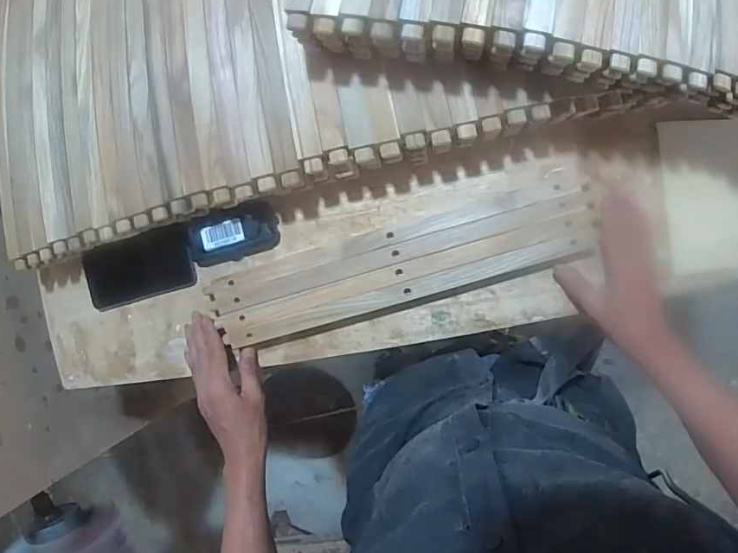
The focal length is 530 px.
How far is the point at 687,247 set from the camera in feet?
1.724

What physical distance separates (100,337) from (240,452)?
0.258 meters

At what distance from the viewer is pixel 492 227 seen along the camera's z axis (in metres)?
0.543

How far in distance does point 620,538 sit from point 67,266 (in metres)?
0.677

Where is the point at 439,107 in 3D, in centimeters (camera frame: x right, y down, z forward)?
(6.4, -15.8, 47.9)

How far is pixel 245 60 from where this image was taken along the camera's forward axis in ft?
1.634

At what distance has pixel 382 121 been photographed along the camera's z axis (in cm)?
48.6

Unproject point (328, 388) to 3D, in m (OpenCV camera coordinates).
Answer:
(-0.119, 0.314, 1.484)

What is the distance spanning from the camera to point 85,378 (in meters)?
0.653

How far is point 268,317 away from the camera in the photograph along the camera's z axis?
578 millimetres

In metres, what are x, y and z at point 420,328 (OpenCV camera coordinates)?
(0.056, 0.057, 0.581)

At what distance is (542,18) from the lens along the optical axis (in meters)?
0.382

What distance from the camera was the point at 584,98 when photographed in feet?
1.537

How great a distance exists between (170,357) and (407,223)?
0.337 m

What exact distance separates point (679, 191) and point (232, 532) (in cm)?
61.2

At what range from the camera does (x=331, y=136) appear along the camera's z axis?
1.614ft
